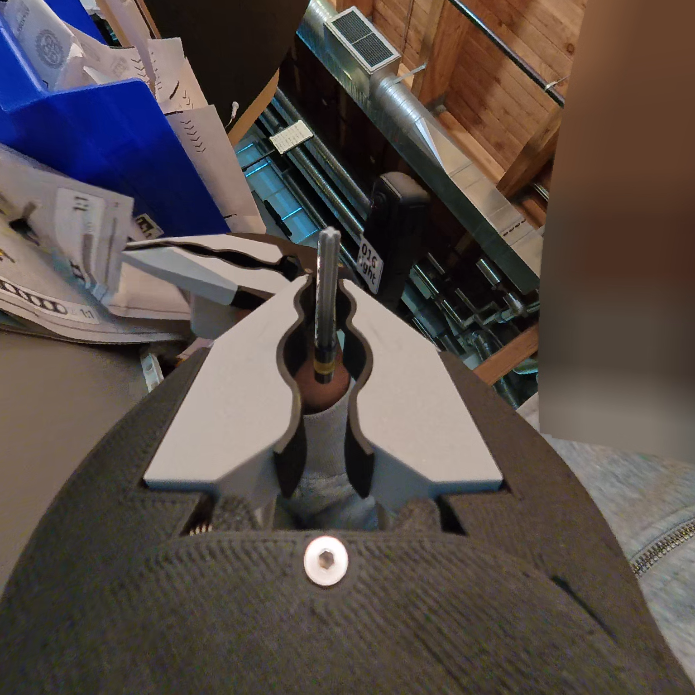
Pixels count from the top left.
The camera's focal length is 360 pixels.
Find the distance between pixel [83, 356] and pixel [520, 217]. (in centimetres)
about 326.4 centimeters
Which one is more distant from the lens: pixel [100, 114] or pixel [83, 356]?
pixel [100, 114]
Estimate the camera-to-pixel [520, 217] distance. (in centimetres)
about 287.9 centimeters
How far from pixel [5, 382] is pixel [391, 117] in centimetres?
about 356.3 centimeters
